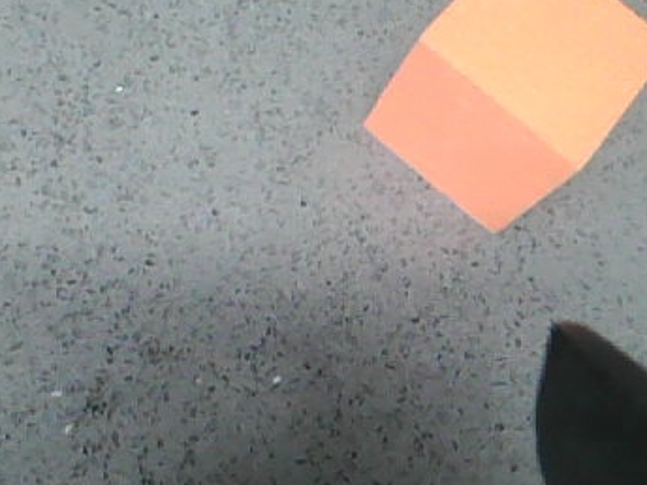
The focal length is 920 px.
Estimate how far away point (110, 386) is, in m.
0.276
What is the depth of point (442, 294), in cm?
30.8
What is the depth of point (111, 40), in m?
0.321
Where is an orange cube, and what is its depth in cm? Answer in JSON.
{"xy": [521, 76], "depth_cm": 27.4}
